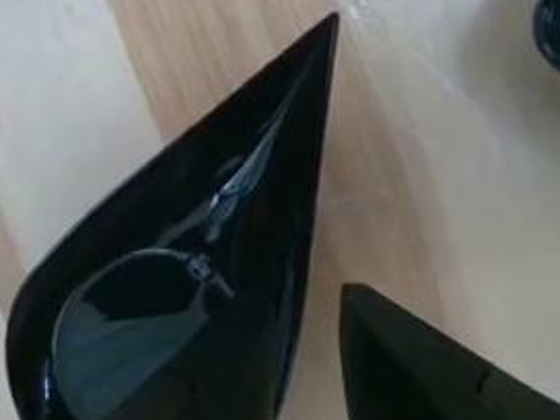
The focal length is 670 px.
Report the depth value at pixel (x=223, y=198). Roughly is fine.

11 centimeters

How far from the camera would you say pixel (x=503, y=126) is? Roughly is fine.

12 centimeters

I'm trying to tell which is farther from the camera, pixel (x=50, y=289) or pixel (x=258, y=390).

pixel (x=50, y=289)

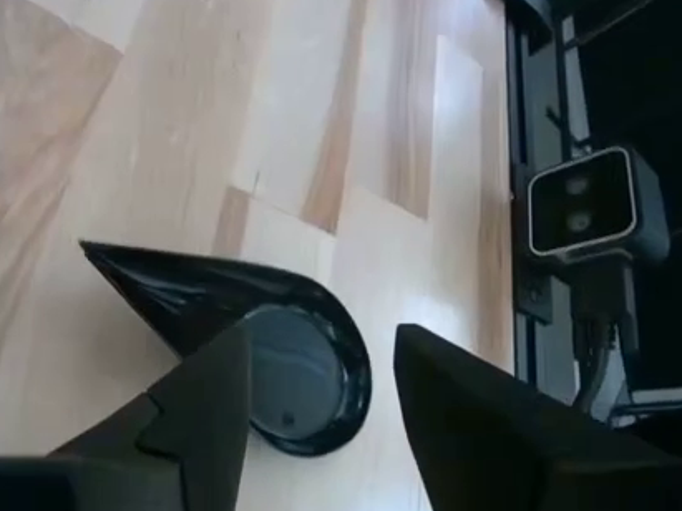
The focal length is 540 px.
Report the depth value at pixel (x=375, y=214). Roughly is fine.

21 centimeters

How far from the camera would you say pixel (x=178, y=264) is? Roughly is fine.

13 centimeters

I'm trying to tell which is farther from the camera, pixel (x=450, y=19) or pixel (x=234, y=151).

pixel (x=450, y=19)

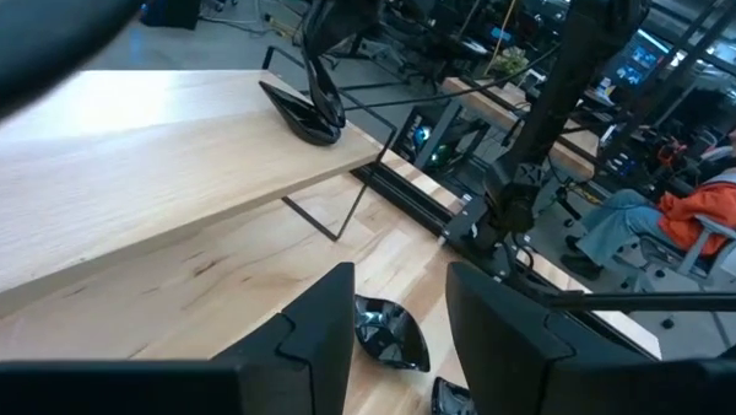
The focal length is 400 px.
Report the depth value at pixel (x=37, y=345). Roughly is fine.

29 centimeters

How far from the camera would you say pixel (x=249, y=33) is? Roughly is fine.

386 centimeters

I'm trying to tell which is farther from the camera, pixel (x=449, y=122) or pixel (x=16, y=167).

pixel (x=449, y=122)

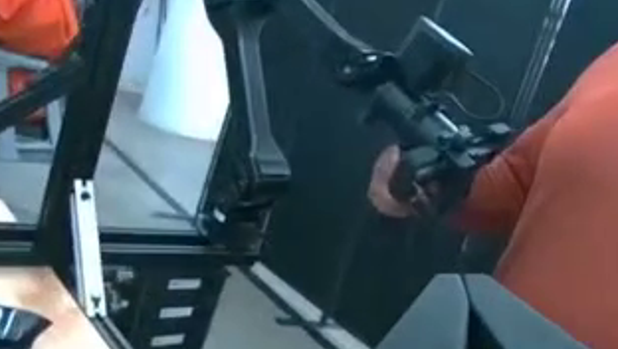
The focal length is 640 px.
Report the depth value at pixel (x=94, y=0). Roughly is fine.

70 centimeters

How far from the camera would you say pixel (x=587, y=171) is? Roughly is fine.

56 centimeters

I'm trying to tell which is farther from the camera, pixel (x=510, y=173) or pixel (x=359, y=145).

pixel (x=359, y=145)

